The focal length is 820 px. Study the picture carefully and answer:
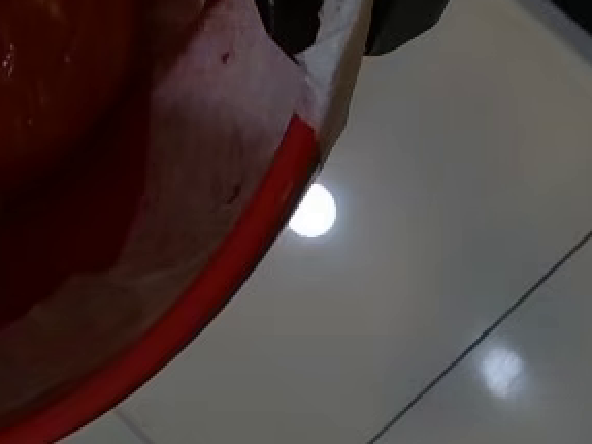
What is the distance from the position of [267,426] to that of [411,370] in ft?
0.532

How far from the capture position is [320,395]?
0.829 metres

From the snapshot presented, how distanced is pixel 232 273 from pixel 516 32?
2.096 feet

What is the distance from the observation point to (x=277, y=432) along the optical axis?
33.49 inches

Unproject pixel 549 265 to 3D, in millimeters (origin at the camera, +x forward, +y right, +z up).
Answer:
(734, 223, -37)

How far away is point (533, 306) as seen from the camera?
750 millimetres

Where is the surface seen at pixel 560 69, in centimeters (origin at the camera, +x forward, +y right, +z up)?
(68.1, 22.1, 12.8)

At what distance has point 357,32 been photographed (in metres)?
0.076

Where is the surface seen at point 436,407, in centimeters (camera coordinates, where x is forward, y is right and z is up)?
(80.3, 13.3, -17.5)

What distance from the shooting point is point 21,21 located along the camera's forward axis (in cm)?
15.5

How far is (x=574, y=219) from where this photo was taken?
0.715 m

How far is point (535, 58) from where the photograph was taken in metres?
0.684

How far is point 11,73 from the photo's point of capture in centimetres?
15.7

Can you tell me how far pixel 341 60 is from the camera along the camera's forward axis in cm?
7.7
